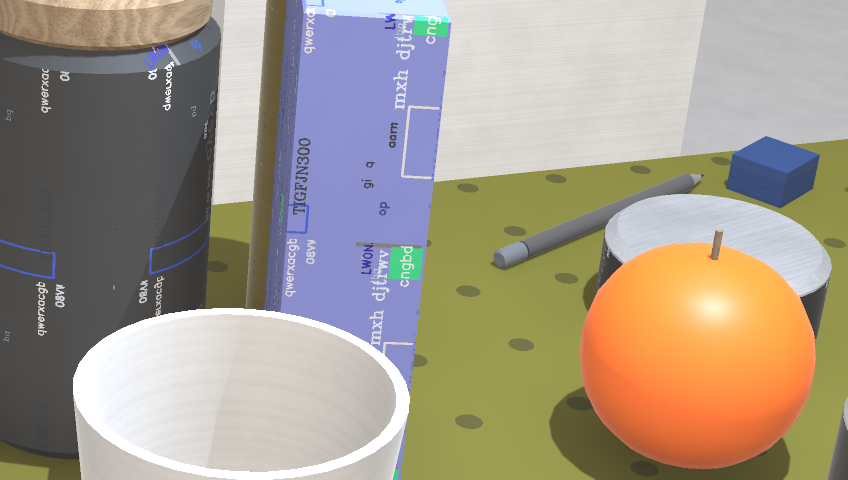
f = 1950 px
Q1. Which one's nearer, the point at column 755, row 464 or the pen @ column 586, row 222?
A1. The point at column 755, row 464

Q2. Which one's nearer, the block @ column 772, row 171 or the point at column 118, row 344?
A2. The point at column 118, row 344

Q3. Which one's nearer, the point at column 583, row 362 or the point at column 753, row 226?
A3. The point at column 583, row 362

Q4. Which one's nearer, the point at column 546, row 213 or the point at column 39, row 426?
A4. The point at column 39, row 426

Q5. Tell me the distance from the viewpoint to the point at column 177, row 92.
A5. Around 22.3in

